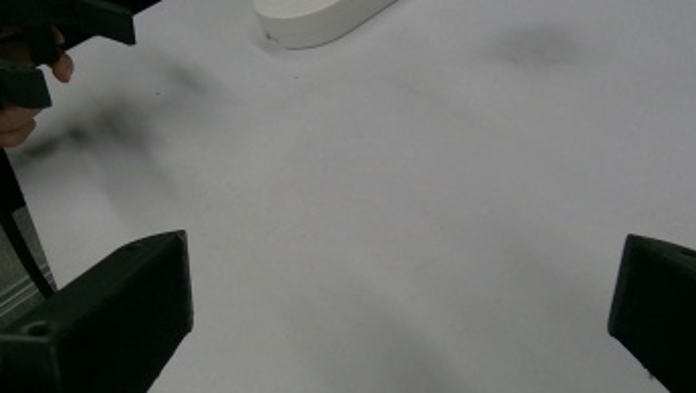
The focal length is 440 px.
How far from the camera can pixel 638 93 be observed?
0.259 m

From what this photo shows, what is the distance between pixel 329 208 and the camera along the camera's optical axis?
0.857ft

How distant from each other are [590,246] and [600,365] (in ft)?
0.187

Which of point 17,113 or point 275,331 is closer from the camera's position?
point 275,331

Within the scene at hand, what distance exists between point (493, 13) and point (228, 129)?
0.744 feet

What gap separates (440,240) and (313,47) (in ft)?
0.752

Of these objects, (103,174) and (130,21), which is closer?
(130,21)

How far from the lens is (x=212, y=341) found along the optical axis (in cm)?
22.4

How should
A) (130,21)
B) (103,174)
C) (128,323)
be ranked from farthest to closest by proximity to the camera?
(103,174)
(130,21)
(128,323)

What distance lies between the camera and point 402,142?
282mm

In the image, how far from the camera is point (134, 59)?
453 millimetres

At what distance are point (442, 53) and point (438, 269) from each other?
0.186 metres

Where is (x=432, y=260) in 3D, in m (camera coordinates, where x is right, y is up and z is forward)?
(0.043, -0.033, 0.222)

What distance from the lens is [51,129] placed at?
0.402m

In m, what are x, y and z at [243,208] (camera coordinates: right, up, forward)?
(-0.066, -0.008, 0.279)

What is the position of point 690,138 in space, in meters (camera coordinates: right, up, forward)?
(0.182, 0.031, 0.230)

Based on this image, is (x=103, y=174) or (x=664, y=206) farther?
(x=103, y=174)

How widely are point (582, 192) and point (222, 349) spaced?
20.1 centimetres

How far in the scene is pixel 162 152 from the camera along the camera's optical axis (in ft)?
1.112

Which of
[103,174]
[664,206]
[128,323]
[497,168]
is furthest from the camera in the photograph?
[103,174]

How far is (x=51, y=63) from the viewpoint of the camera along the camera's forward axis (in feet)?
1.102

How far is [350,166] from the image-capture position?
11.02 inches

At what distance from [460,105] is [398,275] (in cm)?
13.0
